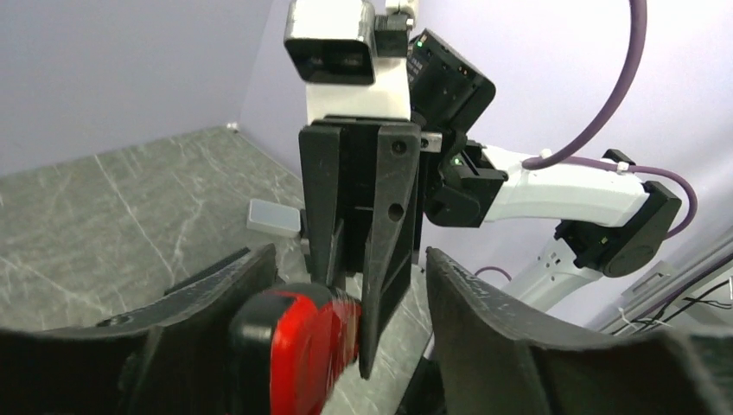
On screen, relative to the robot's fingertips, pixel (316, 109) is higher.
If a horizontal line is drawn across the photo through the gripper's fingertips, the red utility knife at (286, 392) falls below it.
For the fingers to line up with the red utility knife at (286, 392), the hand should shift 0.4 inches left.
